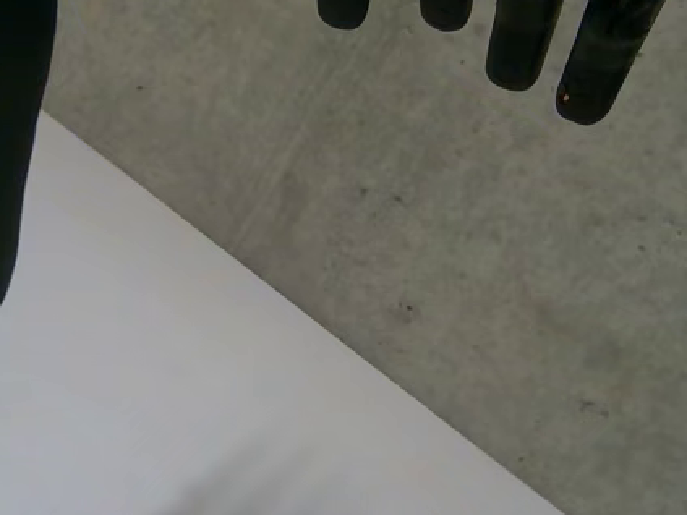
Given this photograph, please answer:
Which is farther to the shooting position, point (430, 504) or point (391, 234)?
point (391, 234)

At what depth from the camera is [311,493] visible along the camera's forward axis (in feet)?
1.480

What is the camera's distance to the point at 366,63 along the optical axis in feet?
2.233

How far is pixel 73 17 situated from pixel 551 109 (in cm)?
59.3

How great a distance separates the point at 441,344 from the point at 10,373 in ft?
1.428

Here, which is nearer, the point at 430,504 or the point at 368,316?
the point at 430,504

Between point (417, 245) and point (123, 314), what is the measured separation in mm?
315

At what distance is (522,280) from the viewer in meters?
0.654

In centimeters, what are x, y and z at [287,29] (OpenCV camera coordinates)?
(-6.2, -25.2, 70.5)

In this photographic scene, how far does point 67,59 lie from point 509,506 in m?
0.737

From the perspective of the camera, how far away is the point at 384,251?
27.46 inches

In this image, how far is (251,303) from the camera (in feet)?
2.200

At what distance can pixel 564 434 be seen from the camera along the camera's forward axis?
25.91 inches

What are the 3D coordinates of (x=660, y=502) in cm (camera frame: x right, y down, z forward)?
(31.1, 24.2, 63.5)

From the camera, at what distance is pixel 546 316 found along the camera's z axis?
65.0 cm

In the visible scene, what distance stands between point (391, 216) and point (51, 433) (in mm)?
422

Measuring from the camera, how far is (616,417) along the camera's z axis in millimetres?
640

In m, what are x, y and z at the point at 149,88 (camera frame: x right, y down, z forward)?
(-0.237, -0.207, 0.771)

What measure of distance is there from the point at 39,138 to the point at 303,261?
1.119 ft

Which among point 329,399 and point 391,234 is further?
point 391,234

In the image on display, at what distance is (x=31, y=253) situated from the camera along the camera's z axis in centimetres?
51.3
